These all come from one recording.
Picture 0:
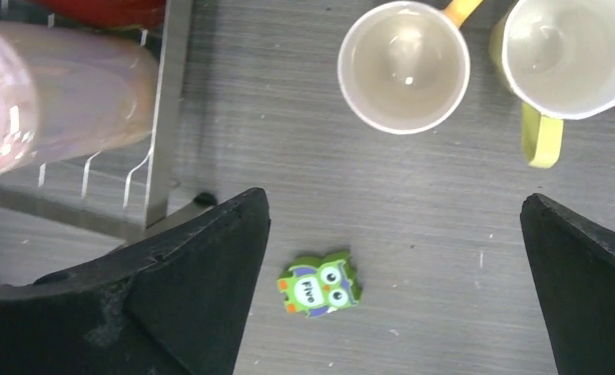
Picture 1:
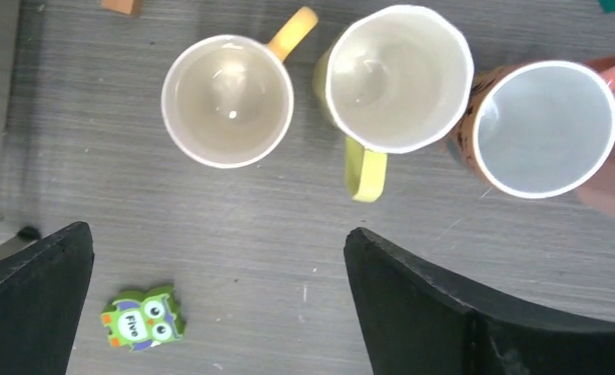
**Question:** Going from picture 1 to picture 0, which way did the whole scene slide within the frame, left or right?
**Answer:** right

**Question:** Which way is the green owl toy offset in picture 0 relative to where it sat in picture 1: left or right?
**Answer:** right

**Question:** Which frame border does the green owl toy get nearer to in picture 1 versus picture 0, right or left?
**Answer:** left

